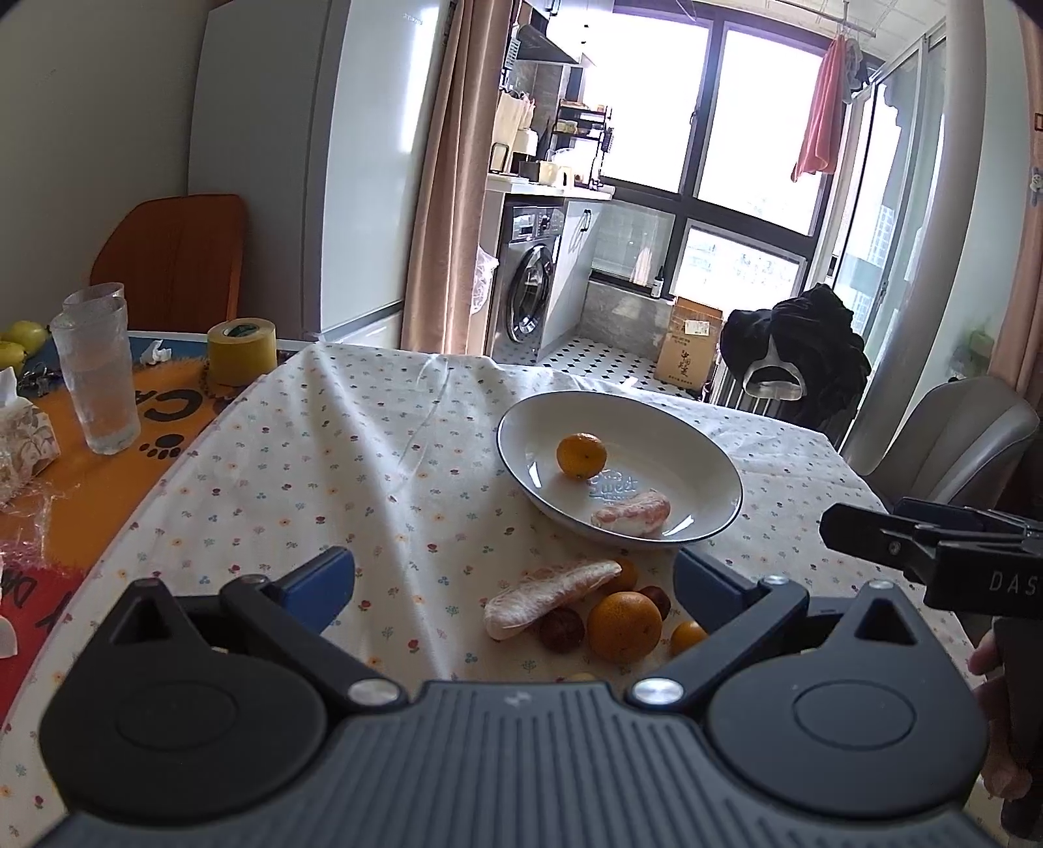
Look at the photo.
Q1. Suppose the picture is drawn on a screen starting at its bottom row. Which shows up first, the small orange mandarin at (581, 454) or the small dark red round fruit at (560, 629)?
A1. The small dark red round fruit.

Q2. If rows were numbered upward starting from the bottom edge, which of the small orange mandarin at (581, 454) or the peeled pink pomelo segment would be in a higher-numbered row?
A2. The small orange mandarin.

Q3. Pulled directly away from the camera, would the peeled pink pomelo segment lead the way ahead of the small orange mandarin at (581, 454)?
A3. No.

